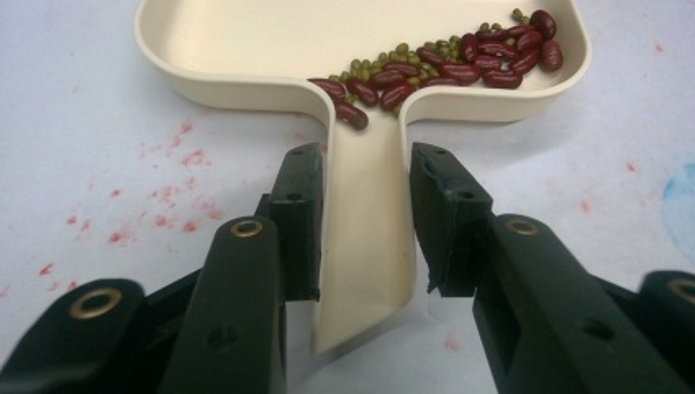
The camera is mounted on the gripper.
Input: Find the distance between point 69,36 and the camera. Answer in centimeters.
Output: I'd say 15.8 cm.
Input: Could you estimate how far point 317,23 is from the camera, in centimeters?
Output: About 16.1 cm.
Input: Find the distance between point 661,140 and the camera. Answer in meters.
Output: Maybe 0.150 m.
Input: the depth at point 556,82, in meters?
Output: Its depth is about 0.139 m.
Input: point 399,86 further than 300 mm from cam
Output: No.
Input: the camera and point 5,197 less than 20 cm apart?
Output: Yes.
